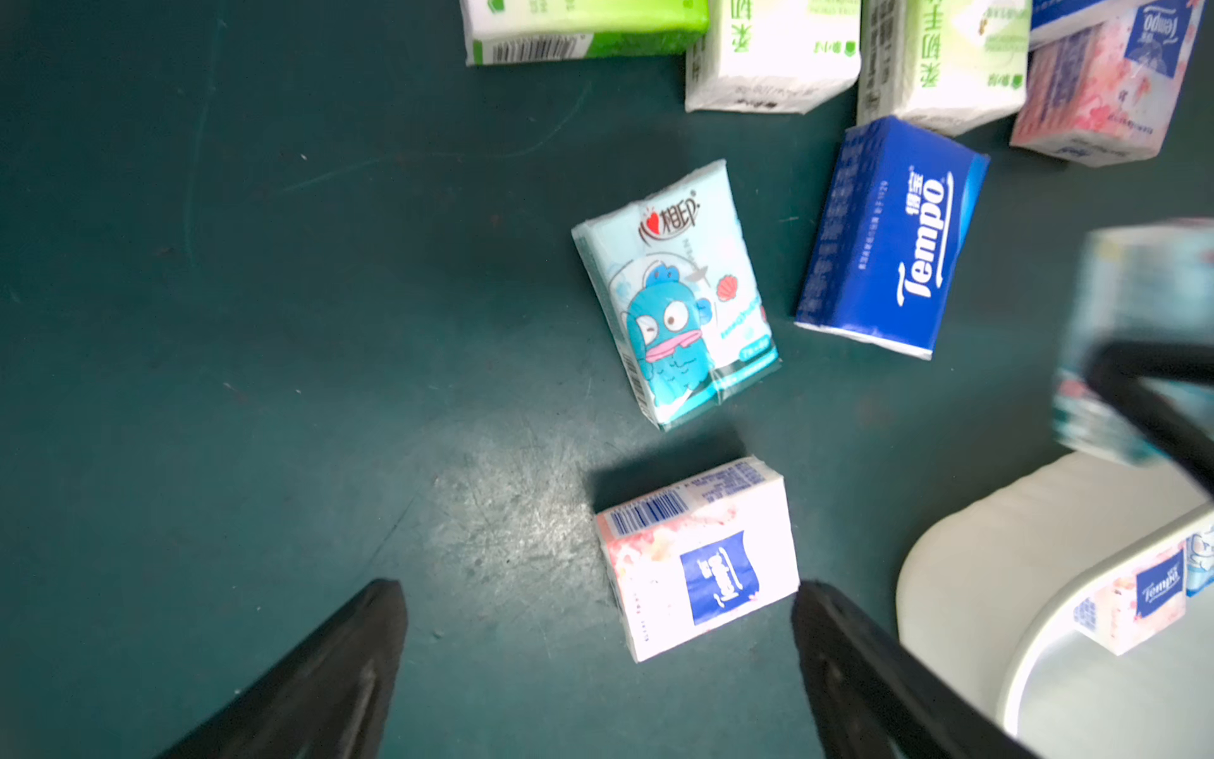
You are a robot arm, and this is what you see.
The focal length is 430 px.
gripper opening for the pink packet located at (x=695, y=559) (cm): 7.3
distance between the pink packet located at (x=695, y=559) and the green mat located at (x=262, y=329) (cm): 16.6
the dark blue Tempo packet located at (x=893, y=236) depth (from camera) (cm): 15.3
